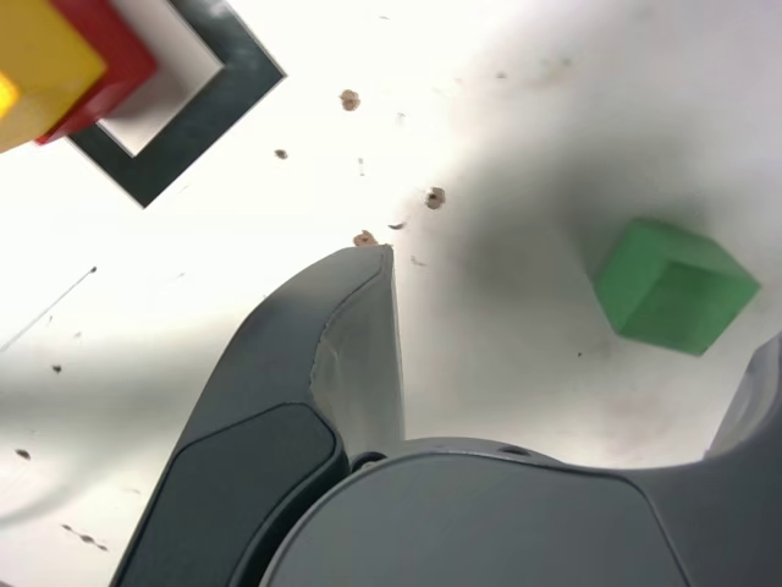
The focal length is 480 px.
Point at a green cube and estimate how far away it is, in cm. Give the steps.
Pixel: (673, 285)
Edge pixels: (616, 244), (721, 335)
Size in pixels = sqrt((721 - 616)^2 + (335 - 244)^2) = 139 px
Actual size ≈ 5.7 cm
Depth = focal length * actual size / size in pixels = 480 * 5.7 / 139 = 19.7 cm
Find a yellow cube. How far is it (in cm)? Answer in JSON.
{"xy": [37, 69], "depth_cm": 13.4}
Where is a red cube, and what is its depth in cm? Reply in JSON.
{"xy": [113, 55], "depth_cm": 16.8}
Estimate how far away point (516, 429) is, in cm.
29.8
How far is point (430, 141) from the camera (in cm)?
20.1
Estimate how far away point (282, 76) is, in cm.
19.1
